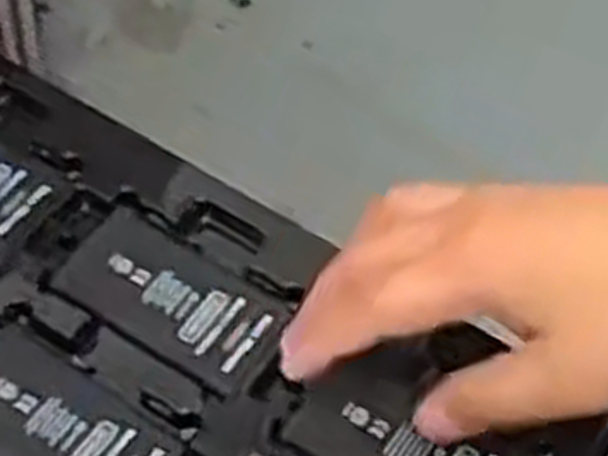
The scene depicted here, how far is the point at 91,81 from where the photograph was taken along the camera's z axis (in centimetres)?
131.2

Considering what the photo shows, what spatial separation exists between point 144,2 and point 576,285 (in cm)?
105.4

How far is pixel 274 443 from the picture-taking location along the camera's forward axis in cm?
44.9

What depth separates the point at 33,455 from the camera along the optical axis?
45.2 cm

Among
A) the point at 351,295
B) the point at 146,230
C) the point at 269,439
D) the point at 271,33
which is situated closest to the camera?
the point at 351,295

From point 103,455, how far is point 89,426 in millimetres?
12

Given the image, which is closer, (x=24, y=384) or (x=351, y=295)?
(x=351, y=295)

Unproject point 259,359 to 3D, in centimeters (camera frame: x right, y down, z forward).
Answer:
(-1.6, 4.7, 46.7)

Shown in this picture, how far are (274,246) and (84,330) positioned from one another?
0.256 feet

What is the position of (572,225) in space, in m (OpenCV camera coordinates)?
(0.076, -0.001, 0.369)

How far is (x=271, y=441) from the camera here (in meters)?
0.45

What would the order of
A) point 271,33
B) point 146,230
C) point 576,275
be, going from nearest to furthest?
1. point 576,275
2. point 146,230
3. point 271,33

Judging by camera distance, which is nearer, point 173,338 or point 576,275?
point 576,275

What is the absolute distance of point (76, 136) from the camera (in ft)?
1.73

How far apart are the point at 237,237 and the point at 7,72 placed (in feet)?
0.43

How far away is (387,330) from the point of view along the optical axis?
0.39 meters

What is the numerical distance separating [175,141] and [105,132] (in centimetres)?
76.7

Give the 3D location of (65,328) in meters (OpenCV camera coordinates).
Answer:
(-0.087, 0.037, 0.476)

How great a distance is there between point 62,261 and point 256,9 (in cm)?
90.8

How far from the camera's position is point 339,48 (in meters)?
1.34

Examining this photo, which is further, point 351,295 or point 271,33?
point 271,33

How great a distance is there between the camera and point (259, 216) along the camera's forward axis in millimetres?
503

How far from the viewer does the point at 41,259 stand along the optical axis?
1.629ft
